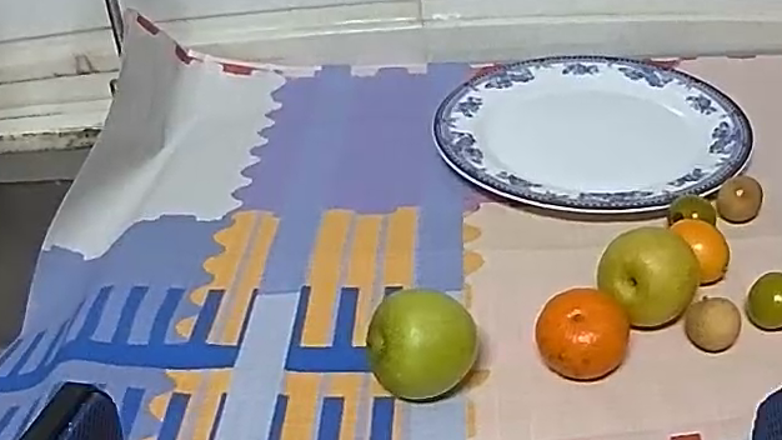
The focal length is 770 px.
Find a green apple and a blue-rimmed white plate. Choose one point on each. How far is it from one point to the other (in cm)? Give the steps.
Green apple: pixel (421, 335), depth ≈ 31.8 cm
Blue-rimmed white plate: pixel (554, 131), depth ≈ 53.4 cm
Offset across the image ≈ 13.1 cm
Depth offset = 53.4 − 31.8 = 21.6 cm
Straight-line distance = √(offset across the image² + depth offset²) = √(13.1² + 21.6²) = 25.3 cm
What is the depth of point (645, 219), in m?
0.442
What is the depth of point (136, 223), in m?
0.475
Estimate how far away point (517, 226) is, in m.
0.447
